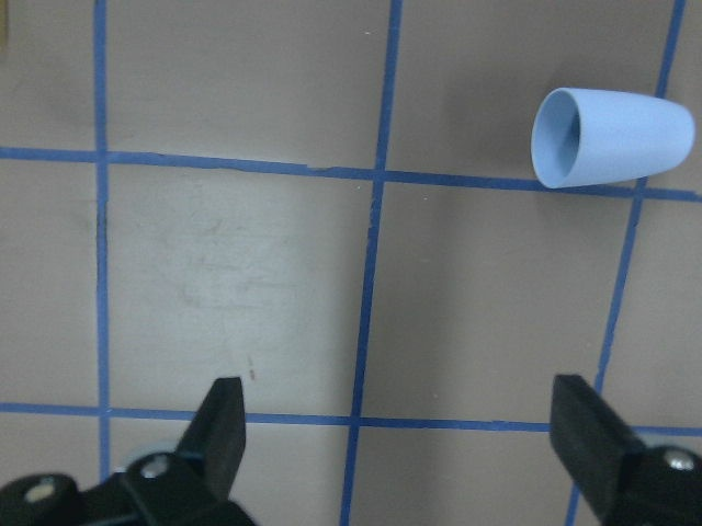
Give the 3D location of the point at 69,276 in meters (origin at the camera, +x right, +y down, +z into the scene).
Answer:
(-0.235, 0.010, 0.421)

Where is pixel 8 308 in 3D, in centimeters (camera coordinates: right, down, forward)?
(-28.5, 3.6, 41.8)

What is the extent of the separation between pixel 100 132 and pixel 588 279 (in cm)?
45.4

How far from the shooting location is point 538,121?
435 mm

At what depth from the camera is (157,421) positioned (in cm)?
45.3

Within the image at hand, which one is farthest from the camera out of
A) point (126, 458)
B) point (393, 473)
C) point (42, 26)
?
point (393, 473)

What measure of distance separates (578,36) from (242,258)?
35.6cm

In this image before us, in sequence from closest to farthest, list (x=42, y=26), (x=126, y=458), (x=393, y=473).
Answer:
(x=42, y=26)
(x=126, y=458)
(x=393, y=473)

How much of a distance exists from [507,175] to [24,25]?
0.41 metres

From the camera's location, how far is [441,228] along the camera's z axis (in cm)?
46.2

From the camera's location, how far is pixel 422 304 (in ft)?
1.54

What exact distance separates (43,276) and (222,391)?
0.37 meters

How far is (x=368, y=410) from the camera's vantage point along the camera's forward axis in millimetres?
481

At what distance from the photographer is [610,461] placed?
0.11m

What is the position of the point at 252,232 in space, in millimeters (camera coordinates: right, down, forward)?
(-87, -28, 437)

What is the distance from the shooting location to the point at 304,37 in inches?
16.36

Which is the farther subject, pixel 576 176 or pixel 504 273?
pixel 504 273

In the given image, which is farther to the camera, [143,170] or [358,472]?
[358,472]

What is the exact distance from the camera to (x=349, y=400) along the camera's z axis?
476 millimetres

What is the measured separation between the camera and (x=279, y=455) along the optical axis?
47.5 cm

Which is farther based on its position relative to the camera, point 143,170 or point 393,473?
point 393,473

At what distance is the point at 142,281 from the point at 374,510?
1.015 ft

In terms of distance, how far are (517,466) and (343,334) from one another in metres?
0.23
